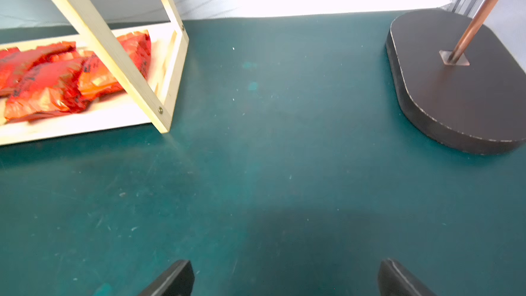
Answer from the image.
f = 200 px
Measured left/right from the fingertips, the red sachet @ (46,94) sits 23.4 centimeters to the left.
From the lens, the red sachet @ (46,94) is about 19.8 centimeters away.
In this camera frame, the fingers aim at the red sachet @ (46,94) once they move up.
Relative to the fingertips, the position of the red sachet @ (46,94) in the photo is higher.
